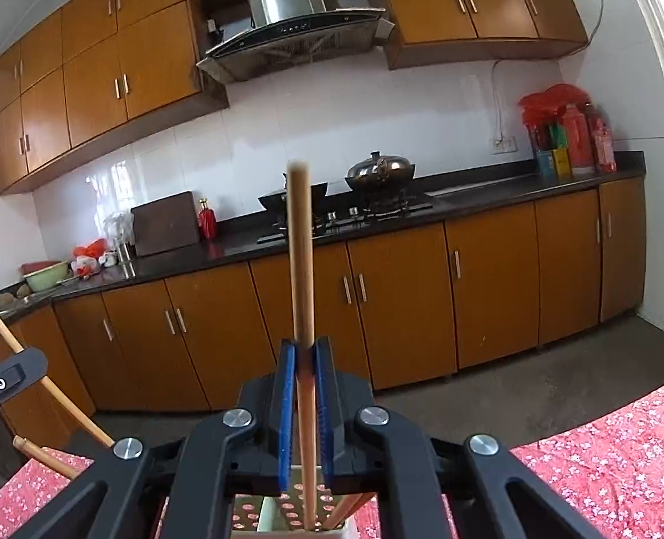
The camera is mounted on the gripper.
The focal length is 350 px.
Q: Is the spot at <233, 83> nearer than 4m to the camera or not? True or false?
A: true
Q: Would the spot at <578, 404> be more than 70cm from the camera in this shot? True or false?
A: true
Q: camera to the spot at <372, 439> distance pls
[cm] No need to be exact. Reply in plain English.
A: In this image, the depth of the spot at <372, 439> is roughly 7cm.
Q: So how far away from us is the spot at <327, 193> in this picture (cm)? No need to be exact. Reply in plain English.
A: Along the camera's viewing axis, the spot at <327, 193> is 178cm out.
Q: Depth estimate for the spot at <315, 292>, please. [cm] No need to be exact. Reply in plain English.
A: In camera coordinates, the spot at <315, 292> has a depth of 135cm.
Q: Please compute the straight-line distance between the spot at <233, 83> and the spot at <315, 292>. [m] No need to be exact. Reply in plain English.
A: Measured in 3D, the distance from the spot at <233, 83> to the spot at <315, 292> is 1.21m.
